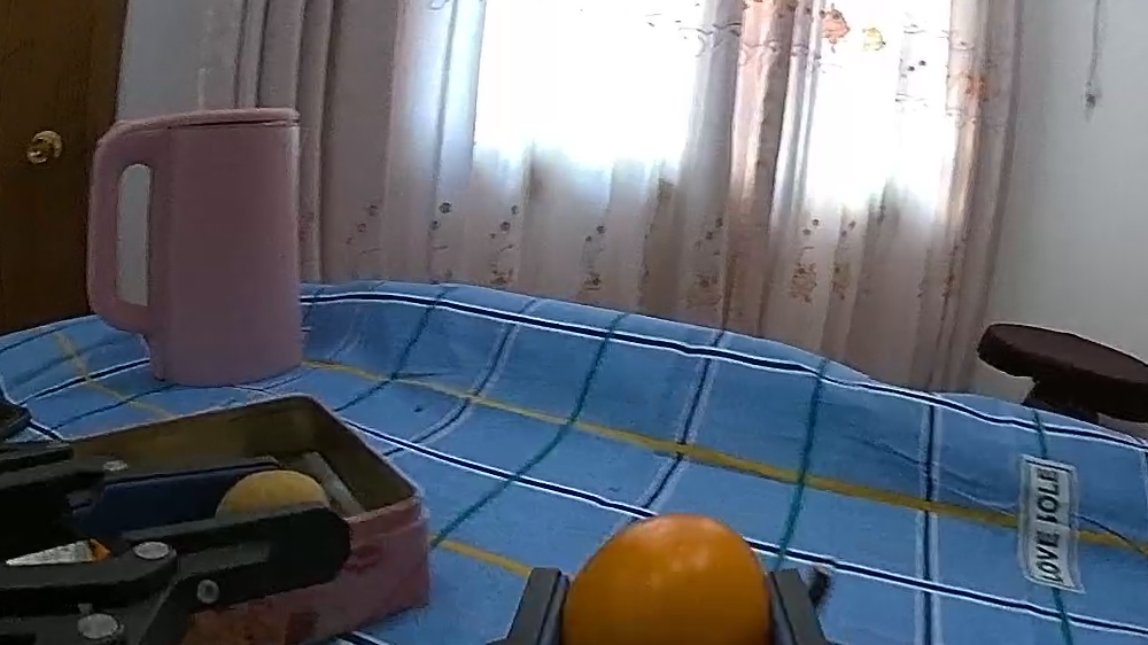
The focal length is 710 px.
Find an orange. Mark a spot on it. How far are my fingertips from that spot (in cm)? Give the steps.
Where the fingertips would meet: pixel (664, 602), depth ≈ 12.9 cm
Orange: pixel (666, 619), depth ≈ 10.0 cm
Forward = object depth - fingertip depth = 10.0 - 12.9 = -2.9 cm
Right of the fingertips ≈ 0.0 cm
Down from the fingertips ≈ -0.6 cm
Total distance = √(forward² + right² + down²) = √((-2.9)² + 0.0² + (-0.6)²) = 3.0 cm
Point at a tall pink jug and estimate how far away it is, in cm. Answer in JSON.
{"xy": [220, 313], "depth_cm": 46.2}
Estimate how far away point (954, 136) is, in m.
2.007
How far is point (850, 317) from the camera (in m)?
1.961
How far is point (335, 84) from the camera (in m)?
0.983
